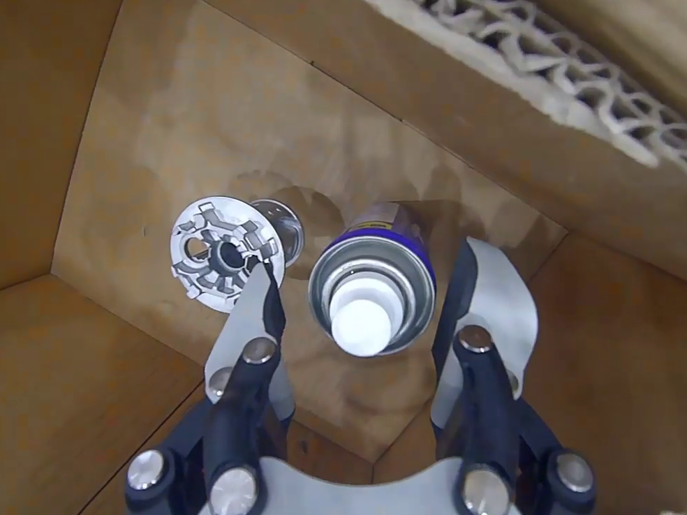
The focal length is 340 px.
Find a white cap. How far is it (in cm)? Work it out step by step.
Pixel: (366, 303)
Opposite edges: (366, 271), (366, 356)
Apparent span = 356 - 271 = 85 px
Physical span ≈ 2.3 cm
Distance from the camera = focal length * physical span / apparent span = 340 * 2.3 / 85 = 9.2 cm
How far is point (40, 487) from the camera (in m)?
0.144
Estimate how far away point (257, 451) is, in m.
0.067
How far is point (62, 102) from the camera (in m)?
0.187
